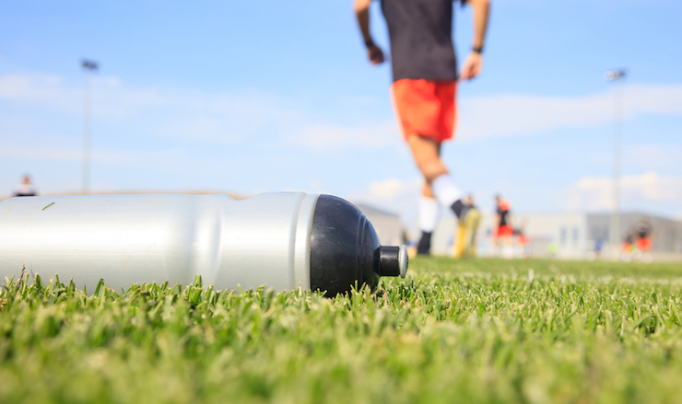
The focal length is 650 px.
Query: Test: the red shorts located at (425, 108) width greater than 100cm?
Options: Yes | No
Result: No
